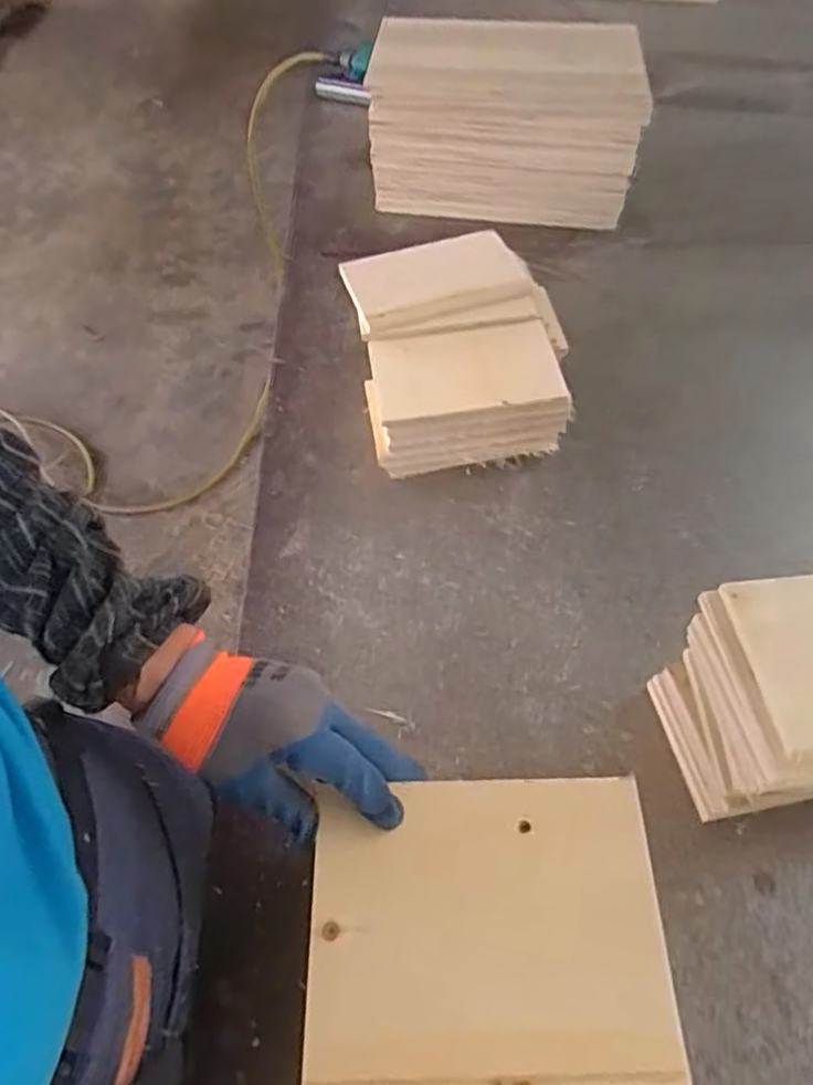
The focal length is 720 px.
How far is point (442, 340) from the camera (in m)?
0.723
